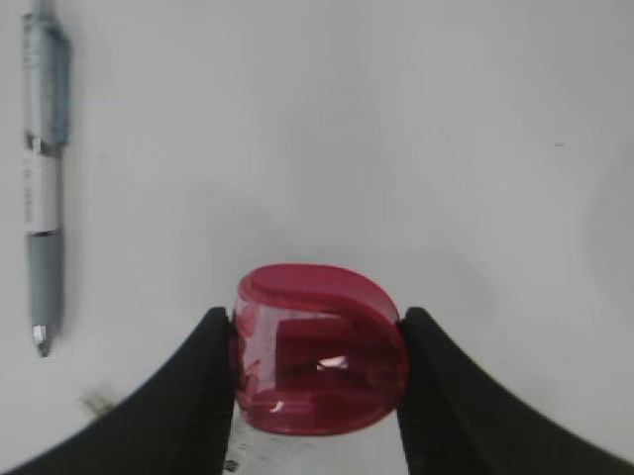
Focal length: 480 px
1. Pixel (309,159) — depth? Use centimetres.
Pixel (309,159) sits about 20.2 centimetres away.
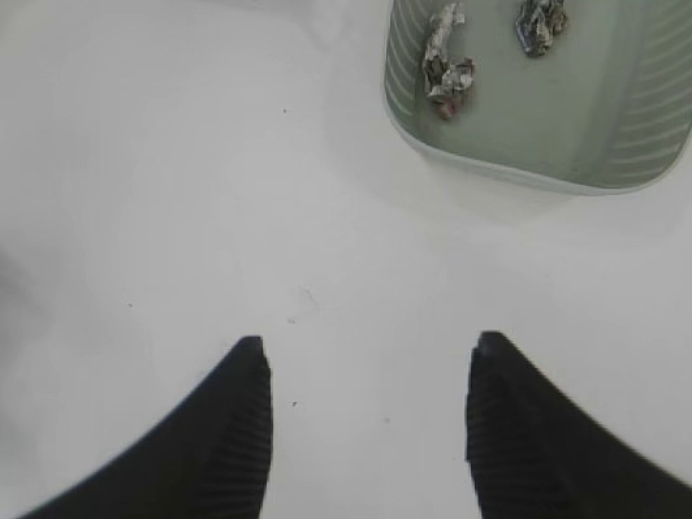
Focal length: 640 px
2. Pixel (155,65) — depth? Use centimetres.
Pixel (155,65) sits about 41.5 centimetres away.
